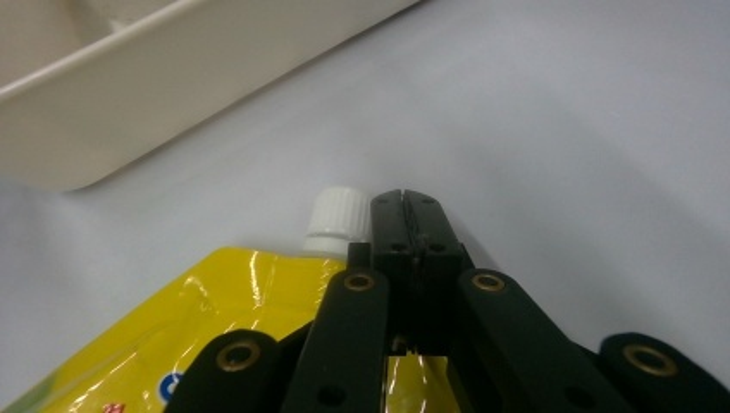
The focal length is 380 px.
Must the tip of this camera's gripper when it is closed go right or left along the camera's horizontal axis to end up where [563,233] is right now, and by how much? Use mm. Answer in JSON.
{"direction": "right", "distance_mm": 52}

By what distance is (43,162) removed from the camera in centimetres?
12.1

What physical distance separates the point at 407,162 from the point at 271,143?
0.052 m

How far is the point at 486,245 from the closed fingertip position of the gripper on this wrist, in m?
0.029

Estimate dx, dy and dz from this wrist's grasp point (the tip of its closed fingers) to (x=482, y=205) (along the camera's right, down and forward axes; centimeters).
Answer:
(2.9, -0.7, 0.8)

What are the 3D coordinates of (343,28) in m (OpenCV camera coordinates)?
(-0.008, -0.070, 0.147)

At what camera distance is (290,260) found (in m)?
0.090

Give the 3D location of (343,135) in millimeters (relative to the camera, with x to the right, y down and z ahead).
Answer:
(-8, -26, 140)

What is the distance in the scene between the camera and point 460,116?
0.449ft

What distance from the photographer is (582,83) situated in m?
0.136

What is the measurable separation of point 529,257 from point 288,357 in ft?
0.265

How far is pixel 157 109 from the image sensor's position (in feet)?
0.419

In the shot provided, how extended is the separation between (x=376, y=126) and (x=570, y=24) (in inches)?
3.55

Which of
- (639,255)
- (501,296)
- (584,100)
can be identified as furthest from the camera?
(584,100)

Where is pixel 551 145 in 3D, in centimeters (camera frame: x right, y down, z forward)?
(6.4, -2.1, 12.7)

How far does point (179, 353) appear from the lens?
83 millimetres

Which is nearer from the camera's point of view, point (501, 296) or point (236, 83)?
point (501, 296)

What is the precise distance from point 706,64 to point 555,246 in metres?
0.093

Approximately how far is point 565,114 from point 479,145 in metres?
0.033

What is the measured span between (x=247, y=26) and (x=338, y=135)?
0.153 feet

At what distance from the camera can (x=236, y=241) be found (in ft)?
0.415

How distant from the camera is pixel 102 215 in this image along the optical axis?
138 millimetres

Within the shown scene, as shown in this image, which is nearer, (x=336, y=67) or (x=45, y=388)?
(x=45, y=388)

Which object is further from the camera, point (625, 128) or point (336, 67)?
point (336, 67)

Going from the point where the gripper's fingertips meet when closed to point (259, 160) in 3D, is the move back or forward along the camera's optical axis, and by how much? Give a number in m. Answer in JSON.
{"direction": "forward", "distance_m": 0.028}

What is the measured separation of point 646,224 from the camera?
0.111 metres

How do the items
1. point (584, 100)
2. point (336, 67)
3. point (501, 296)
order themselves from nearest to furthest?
point (501, 296), point (584, 100), point (336, 67)
